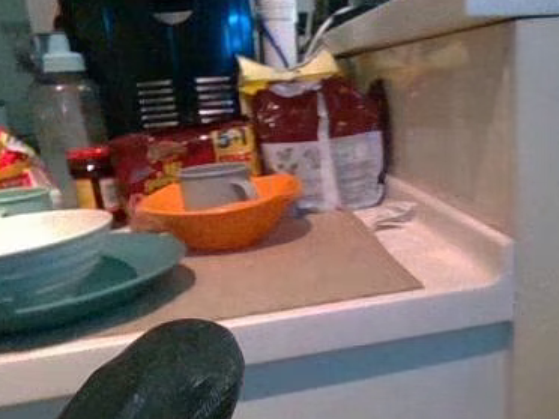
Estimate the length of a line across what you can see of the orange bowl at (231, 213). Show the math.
Actual size ~ 13.2 cm
Edge pixels: (151, 221), (286, 209)
Apparent size = sqrt((286 - 151)**2 + (221 - 209)**2) = 136 px
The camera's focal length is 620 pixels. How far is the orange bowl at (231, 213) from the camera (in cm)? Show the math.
Distance = focal length * actual size / apparent size = 620 * 13.2 / 136 = 60.2 cm
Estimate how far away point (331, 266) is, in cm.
55.0
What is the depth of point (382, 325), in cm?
45.0
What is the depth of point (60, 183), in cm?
79.6
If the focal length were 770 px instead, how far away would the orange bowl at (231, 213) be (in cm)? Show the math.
Distance = focal length * actual size / apparent size = 770 * 13.2 / 136 = 74.7 cm
